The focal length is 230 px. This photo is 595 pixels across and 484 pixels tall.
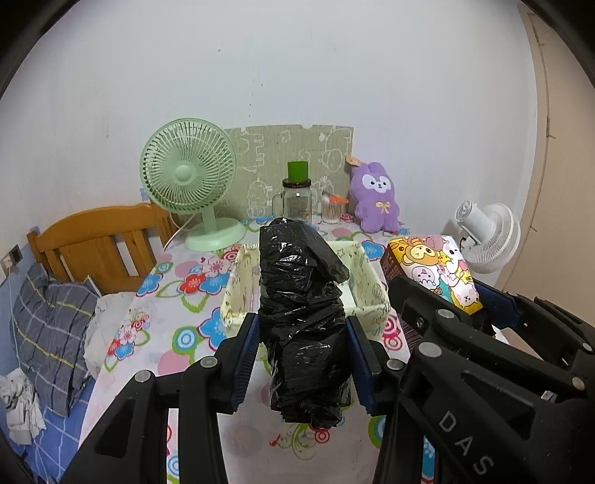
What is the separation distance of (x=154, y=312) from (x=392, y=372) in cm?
42.0

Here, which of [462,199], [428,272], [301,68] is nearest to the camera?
[428,272]

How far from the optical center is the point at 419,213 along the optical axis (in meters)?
0.766

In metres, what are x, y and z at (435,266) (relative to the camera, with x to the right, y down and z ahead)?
(0.074, 0.003, 0.109)

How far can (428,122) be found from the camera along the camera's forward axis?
0.579m

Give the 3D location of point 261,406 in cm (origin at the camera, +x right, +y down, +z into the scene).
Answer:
(-4.6, 17.6, 23.3)

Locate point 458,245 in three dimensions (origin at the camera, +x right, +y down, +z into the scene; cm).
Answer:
(70.3, -6.6, 84.0)

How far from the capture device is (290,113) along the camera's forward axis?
545 millimetres

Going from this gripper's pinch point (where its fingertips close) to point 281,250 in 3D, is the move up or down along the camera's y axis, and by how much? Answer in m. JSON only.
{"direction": "up", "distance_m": 0.039}

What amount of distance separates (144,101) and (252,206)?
19.75 inches

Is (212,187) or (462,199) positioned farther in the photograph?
(462,199)

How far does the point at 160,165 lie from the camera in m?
0.370

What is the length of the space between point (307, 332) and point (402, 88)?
77.5cm

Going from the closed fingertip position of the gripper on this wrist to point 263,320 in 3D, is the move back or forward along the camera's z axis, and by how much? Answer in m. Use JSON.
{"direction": "back", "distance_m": 0.024}

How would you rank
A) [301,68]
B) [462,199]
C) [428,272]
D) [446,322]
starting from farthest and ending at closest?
[462,199] > [301,68] > [428,272] > [446,322]

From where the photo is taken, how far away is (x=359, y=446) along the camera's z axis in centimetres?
18.4

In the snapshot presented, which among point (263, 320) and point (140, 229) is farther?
point (140, 229)

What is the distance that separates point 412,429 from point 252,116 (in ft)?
2.238

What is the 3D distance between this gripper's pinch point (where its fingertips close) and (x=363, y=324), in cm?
14.5

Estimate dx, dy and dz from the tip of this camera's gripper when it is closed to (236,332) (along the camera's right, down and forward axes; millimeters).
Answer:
(-70, 45, 108)

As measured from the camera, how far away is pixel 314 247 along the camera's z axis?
104 mm

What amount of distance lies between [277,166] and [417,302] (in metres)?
0.621

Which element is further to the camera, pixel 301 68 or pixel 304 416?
pixel 301 68

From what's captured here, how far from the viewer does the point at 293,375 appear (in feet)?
0.280

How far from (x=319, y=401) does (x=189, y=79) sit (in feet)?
2.420

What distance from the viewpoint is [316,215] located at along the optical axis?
2.319 ft

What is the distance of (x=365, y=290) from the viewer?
1.023 ft
